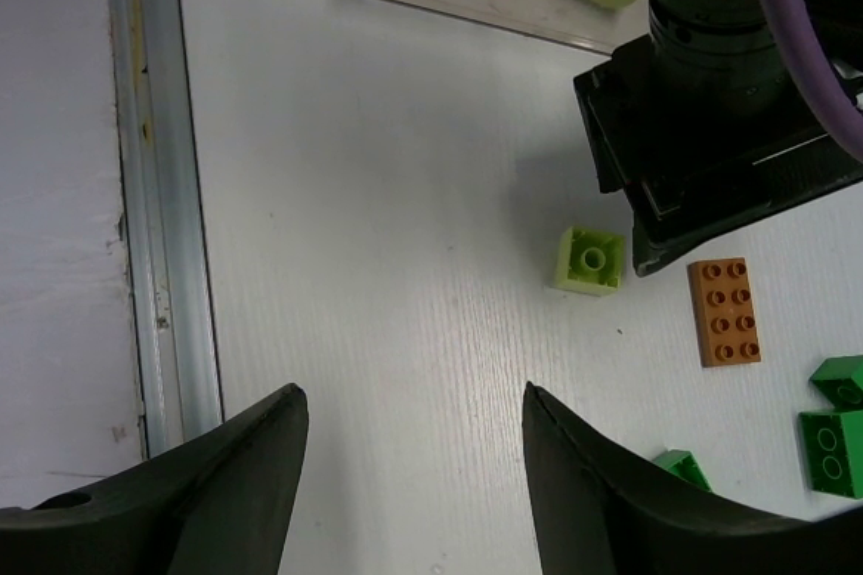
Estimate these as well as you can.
Input: from the fingertips, is the orange-brown lego at (721, 290) under 20 centimetres away
Output: No.
Input: from the fingertips, is the green square brick at (590, 263) under 29 centimetres away
Output: Yes.
Input: from the fingertips, is the green lego at (853, 382) under 20 centimetres away
Output: No.
